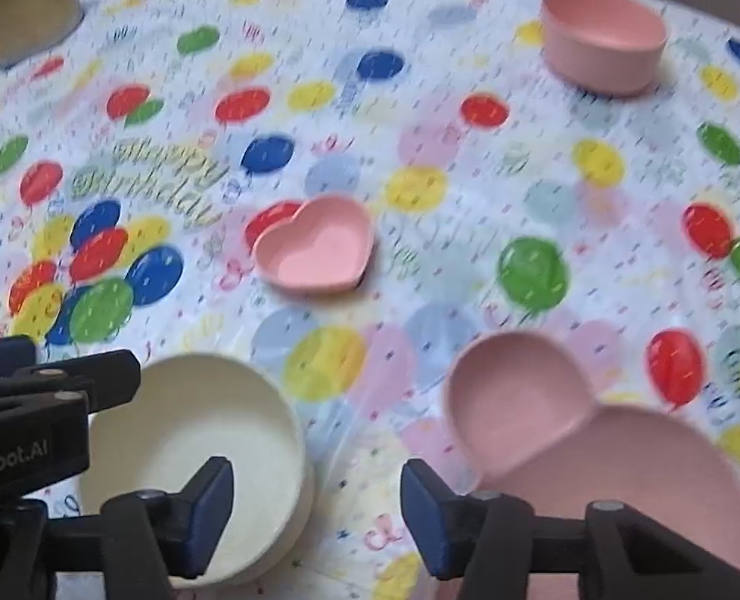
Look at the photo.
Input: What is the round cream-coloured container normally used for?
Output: Holding food
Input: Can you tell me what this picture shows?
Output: A robot gripper is held over a table with a balloon-patterned cloth, where several pink dishes and a cream bowl are set out.
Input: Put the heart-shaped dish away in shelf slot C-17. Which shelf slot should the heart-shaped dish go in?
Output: It should go in shelf slot C-17.
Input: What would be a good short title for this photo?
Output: Dishes on a party tablecloth
Input: Say whether the pink heart-shaped dish at (315, 245) is located less than 6 inches from the camera that shot this. Answer in JSON.
Output: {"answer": false}
